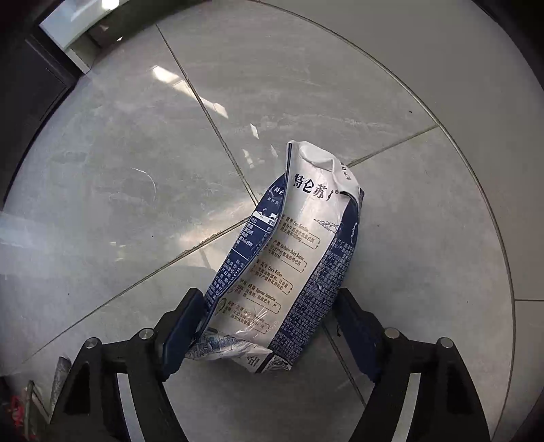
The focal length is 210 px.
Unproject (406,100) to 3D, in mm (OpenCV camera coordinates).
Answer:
(137, -134, 139)

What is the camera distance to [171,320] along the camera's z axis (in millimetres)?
79

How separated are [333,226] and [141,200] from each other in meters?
0.15

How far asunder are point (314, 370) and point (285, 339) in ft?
0.16

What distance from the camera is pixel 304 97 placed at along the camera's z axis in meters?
0.15

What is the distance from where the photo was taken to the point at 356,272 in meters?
0.13

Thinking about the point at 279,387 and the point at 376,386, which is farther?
the point at 279,387

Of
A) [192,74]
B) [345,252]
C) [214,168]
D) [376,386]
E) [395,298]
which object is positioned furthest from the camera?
[192,74]

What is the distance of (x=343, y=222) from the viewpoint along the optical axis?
0.334 feet

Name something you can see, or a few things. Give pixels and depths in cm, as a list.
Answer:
- grey tiled floor [136,170]: 15.7 cm

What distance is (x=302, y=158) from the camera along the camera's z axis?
10.6cm

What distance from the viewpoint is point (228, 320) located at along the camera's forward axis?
0.10 m

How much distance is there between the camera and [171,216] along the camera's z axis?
0.15 metres

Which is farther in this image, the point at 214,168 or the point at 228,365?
the point at 214,168

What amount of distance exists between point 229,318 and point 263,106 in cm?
16.4

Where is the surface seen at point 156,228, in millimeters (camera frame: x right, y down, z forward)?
(-86, -6, 146)

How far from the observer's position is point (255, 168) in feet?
0.48

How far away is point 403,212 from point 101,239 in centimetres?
25.9
